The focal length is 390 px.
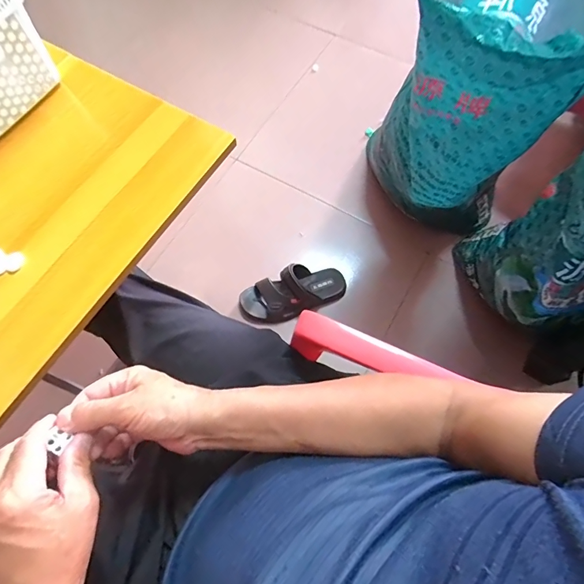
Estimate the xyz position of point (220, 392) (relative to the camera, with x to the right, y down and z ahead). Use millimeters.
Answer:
(-63, 88, 343)

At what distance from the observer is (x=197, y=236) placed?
3.450ft

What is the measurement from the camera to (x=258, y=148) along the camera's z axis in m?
1.096

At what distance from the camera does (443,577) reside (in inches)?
7.90

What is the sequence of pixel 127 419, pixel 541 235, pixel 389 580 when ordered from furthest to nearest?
pixel 541 235 → pixel 127 419 → pixel 389 580

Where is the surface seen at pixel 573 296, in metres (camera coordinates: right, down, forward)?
(0.460, 0.007, 0.635)

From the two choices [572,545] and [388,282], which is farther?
[388,282]

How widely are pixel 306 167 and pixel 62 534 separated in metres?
0.940

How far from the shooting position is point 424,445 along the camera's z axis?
1.123 feet

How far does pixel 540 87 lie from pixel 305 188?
2.033 ft

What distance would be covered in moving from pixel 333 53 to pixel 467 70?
0.846m

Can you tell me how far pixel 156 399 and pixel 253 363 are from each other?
171 millimetres

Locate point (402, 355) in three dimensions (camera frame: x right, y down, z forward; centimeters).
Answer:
(11.7, 6.7, 41.1)

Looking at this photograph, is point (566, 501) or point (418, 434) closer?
point (566, 501)

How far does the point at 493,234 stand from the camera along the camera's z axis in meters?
0.895

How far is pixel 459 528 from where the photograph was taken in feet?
0.711

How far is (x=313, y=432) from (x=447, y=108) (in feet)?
1.797

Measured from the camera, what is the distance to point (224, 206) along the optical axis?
3.420 ft

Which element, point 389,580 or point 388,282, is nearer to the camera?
point 389,580

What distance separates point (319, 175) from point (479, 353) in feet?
1.967

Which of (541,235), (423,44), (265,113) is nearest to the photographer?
(423,44)

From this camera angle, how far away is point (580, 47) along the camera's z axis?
0.458m

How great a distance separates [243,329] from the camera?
55.6 cm
